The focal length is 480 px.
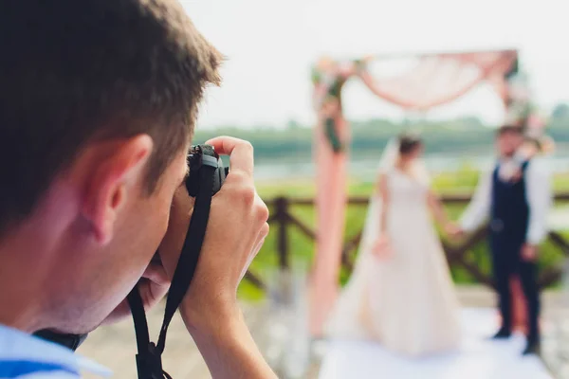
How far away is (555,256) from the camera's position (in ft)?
13.3

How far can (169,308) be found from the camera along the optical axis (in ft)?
1.12

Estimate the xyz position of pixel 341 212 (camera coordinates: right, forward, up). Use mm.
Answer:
(392, 3266, -159)

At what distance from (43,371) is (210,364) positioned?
0.11 metres

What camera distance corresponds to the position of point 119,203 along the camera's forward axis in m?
0.28

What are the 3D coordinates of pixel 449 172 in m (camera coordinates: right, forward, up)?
(1.76, 5.07, 0.18)

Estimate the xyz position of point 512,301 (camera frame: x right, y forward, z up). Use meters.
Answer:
(1.47, 3.08, -0.73)

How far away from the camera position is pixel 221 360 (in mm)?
332

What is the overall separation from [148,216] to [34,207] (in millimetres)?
69

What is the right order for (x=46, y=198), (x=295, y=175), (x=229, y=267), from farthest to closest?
(x=295, y=175) > (x=229, y=267) > (x=46, y=198)

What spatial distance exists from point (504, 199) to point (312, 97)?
1310 millimetres

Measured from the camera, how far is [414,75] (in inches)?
132

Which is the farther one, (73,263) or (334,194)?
(334,194)

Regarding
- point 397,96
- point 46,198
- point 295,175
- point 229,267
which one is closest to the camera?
point 46,198

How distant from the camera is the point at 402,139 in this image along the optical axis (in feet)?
9.43

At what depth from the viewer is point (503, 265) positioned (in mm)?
2963

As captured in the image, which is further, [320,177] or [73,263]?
[320,177]

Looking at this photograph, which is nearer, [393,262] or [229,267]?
[229,267]

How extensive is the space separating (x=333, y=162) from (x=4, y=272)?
295 centimetres

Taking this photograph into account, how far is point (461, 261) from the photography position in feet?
13.2

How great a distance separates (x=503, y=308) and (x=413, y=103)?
152 centimetres

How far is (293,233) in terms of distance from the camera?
4684mm

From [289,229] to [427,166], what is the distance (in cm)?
125
